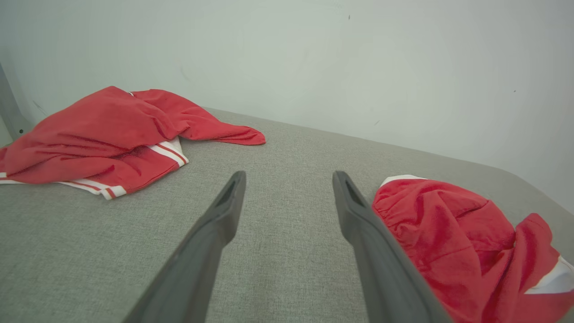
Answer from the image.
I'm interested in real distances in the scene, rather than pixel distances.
I want to know how far pixel (271,79) is from pixel (360,306). Roughly is fine.
21 inches
What's the 3D distance pixel (53,281) to pixel (325,66)? Roughly is fine.
24 inches
Using depth, how far is pixel (448,251) from pixel (460,189)? Roughly is fine.
5 inches
Which is at a greater distance from the camera, pixel (360,306) or pixel (259,116)?
pixel (259,116)
How far is pixel (460,189) from where the picture was taken? Roughly is fine.
10 inches
distance camera pixel (271,79)
Roughly is fine.
23 inches
Is the separation between pixel (53,281) and the camera under 4 inches? (Y/N)
N
